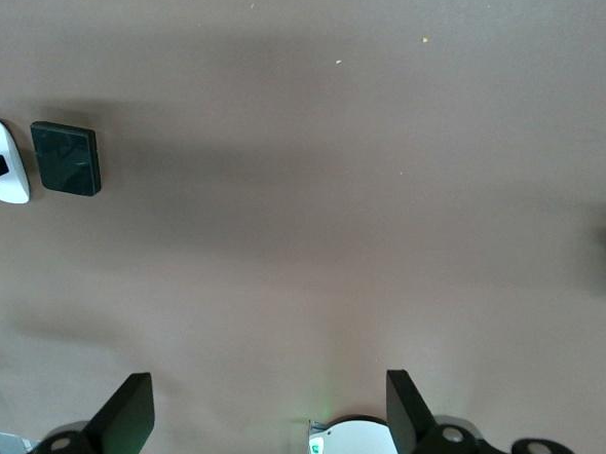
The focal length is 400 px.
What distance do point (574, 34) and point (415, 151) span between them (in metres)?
0.17

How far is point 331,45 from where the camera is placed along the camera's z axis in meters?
0.39

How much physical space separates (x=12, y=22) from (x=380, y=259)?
491mm

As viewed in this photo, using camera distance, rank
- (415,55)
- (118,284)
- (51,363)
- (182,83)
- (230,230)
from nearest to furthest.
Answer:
1. (415,55)
2. (182,83)
3. (230,230)
4. (118,284)
5. (51,363)

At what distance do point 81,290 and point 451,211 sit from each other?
1.770ft

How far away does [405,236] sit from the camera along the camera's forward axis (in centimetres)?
48.4

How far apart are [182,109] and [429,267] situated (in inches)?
13.82

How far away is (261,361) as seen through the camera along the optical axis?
2.033ft

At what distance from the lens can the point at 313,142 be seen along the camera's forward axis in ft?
1.45

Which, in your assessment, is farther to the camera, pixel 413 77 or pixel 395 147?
pixel 395 147

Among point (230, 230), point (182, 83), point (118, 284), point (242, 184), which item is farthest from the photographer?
point (118, 284)

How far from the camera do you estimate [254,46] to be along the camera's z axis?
403 millimetres

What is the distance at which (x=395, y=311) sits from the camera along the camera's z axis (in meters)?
0.54

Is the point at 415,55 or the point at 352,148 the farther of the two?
the point at 352,148

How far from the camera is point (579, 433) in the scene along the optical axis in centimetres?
60.9

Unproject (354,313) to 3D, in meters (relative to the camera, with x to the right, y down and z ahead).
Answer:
(0.072, 0.121, 0.551)

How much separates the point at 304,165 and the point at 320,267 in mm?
141

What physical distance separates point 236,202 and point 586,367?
52.6cm

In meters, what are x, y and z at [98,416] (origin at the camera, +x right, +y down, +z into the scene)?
(-0.061, 0.057, 0.116)

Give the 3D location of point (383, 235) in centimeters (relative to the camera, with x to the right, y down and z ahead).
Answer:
(9.8, 1.1, 48.7)

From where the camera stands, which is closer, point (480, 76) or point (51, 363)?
point (480, 76)

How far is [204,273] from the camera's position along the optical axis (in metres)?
0.55

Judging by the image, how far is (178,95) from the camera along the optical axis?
0.44 m
